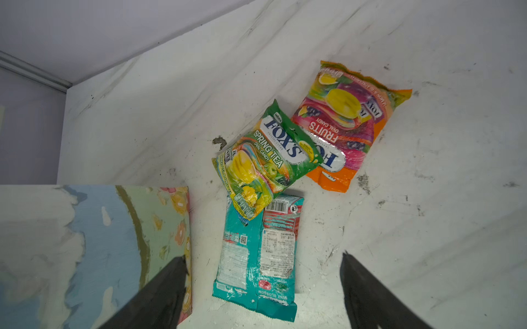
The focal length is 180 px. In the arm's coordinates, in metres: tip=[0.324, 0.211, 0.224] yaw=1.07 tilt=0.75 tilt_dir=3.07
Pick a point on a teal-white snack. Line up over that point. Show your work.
Teal-white snack: pixel (255, 278)
Going straight down, the gripper lands at: (309, 223)
Error right in the picture ≈ -0.074 m
Error up in the picture ≈ -0.070 m
Picture right, in the arm's axes = (cos(yaw), sin(yaw)) = (cos(1.07), sin(1.07)) = (0.480, 0.877)
Picture up, in the arm's axes = (-sin(yaw), cos(yaw)) = (-0.877, 0.480)
Move = error right × picture right + error up × picture up = -0.074 × (0.480, 0.877) + (-0.070) × (-0.877, 0.480) = (0.026, -0.098) m
Target = tip + move = (0.324, 0.211) + (0.026, -0.098) = (0.350, 0.113) m
Distance to move = √(0.026² + (-0.098)²) = 0.101 m
Lined up before the move (within 0.02 m)? 0.101 ≥ 0.02, so no
